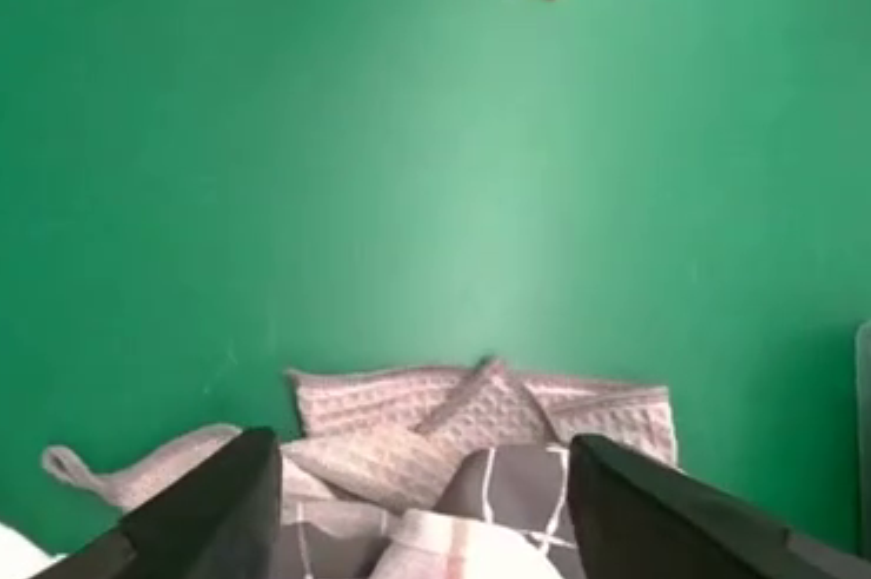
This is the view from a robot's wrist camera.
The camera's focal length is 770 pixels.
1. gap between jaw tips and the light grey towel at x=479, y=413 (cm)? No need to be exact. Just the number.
24
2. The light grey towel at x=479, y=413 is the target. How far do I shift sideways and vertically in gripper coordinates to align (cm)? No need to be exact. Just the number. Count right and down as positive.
(4, 10)
